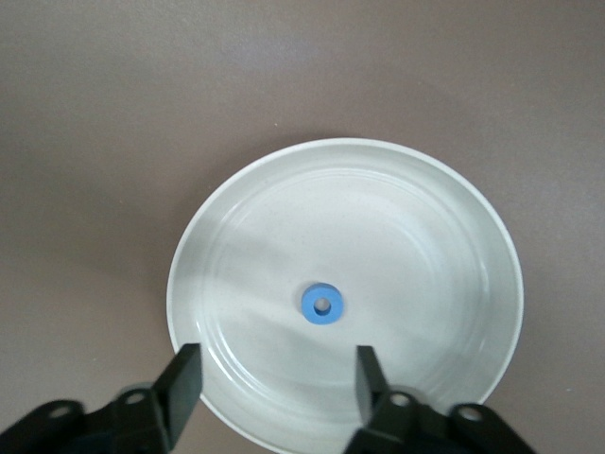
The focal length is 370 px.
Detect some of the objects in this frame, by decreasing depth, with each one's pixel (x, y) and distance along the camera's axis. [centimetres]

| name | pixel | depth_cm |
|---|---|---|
| blue ring | [316, 291] | 22.0 |
| white plate | [310, 253] | 21.6 |

